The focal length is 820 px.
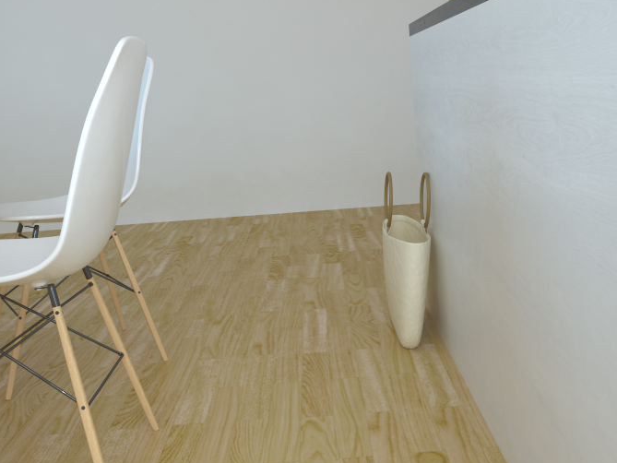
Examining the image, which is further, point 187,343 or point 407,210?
point 407,210

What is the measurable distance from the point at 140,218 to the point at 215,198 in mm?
469

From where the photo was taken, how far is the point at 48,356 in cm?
259

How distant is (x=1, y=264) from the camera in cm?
175

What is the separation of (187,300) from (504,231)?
1.84m

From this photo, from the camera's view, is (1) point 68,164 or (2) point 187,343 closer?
(2) point 187,343

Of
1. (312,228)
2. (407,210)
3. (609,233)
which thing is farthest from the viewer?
(407,210)

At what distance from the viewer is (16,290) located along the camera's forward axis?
3.51 m

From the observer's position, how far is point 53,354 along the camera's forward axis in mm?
2603

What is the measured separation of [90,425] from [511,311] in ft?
2.65

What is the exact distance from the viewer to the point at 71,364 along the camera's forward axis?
62.5 inches

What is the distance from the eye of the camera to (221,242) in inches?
166

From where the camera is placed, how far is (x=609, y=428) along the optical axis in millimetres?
1033

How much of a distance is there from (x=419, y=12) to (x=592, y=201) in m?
3.99

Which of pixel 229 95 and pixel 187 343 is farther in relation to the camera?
pixel 229 95

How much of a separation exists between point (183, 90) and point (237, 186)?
666mm

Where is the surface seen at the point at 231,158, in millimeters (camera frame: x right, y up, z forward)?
(-464, 444, 4938)

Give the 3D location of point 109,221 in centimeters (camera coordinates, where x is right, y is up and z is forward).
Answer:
(-41, 2, 168)

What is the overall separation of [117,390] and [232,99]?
2.89 metres

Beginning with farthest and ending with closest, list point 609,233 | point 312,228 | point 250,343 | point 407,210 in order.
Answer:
1. point 407,210
2. point 312,228
3. point 250,343
4. point 609,233

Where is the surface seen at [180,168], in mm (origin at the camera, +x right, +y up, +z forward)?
(-777, 384, 4952)

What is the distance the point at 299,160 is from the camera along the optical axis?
494 cm

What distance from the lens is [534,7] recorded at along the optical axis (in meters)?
1.16
